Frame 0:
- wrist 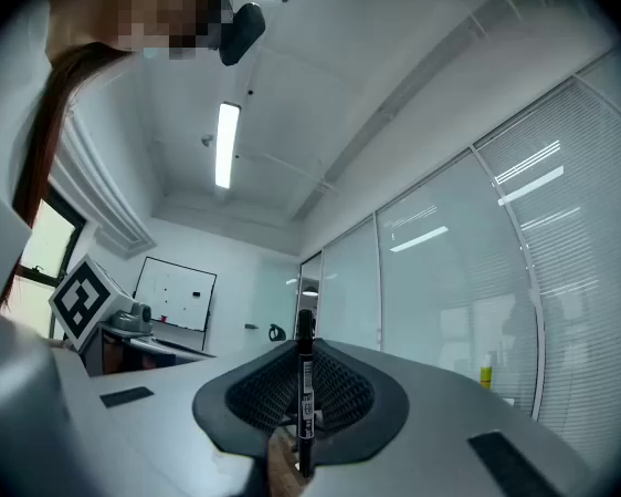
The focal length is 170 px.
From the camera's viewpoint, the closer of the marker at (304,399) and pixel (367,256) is the marker at (304,399).
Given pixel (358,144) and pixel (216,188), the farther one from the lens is pixel (216,188).
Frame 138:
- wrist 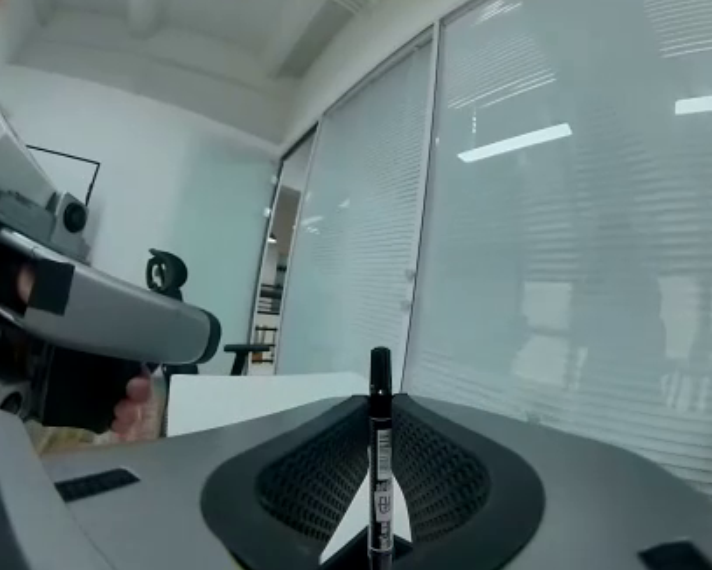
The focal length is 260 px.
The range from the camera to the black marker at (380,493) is 0.10 meters.
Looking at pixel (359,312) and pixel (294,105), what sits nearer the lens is pixel (359,312).
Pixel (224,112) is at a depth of 2.08 meters.
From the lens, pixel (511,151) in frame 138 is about 0.56 meters away.
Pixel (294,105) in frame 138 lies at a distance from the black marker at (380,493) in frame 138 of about 2.98 meters.
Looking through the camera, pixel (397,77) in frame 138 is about 1.04 meters away.
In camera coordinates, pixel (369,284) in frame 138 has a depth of 0.96 meters.
